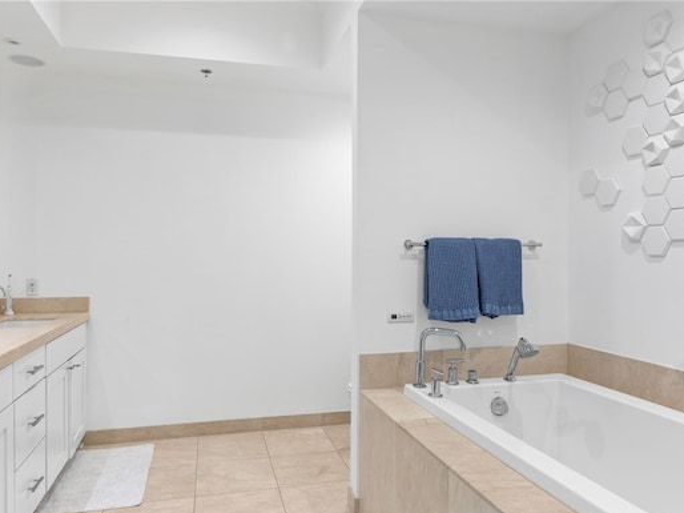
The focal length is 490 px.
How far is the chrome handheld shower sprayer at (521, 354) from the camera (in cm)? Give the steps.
Opposite edges: (535, 344), (503, 379)
Actual size parallel to the image plane ≈ 22.2 cm
Size in pixels = sqrt((535 - 503)^2 + (379 - 344)^2) = 47 px
Distance from the camera = focal length * actual size / size in pixels = 490 * 22.2 / 47 = 231.4 cm
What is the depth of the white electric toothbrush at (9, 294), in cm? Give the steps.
Opposite edges: (9, 273), (9, 316)
Actual size parallel to the image plane ≈ 26.8 cm
Size in pixels = 316 - 273 = 43 px
Distance from the camera = focal length * actual size / size in pixels = 490 * 26.8 / 43 = 305.4 cm
